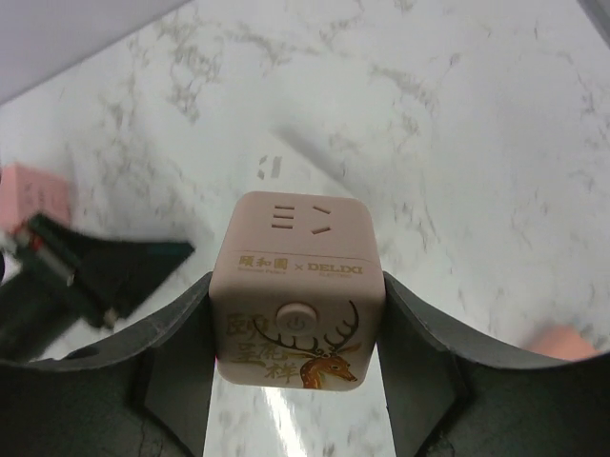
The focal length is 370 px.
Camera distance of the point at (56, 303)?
25.7 centimeters
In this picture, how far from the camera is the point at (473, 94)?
33.3 centimeters
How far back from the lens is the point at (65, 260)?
26.0 centimeters
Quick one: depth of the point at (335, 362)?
12.7 centimeters
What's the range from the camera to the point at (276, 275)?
11.4 centimeters
